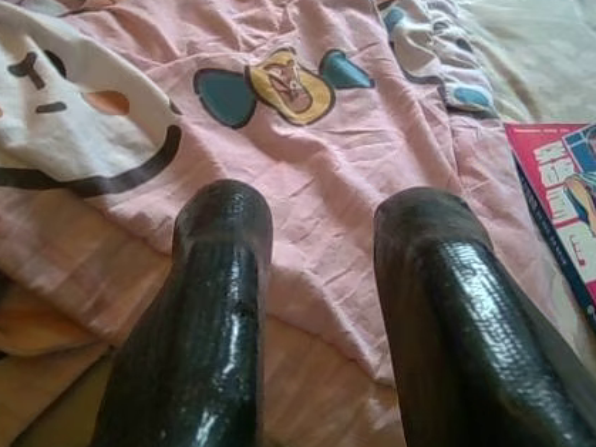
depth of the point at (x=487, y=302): 6.6 cm.
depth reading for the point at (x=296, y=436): 30.9 cm.
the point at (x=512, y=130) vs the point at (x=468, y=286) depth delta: 38.9 cm.
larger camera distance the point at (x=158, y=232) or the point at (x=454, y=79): The point at (x=454, y=79).
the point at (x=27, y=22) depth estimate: 33.0 cm.
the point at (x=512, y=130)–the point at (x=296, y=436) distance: 29.5 cm.
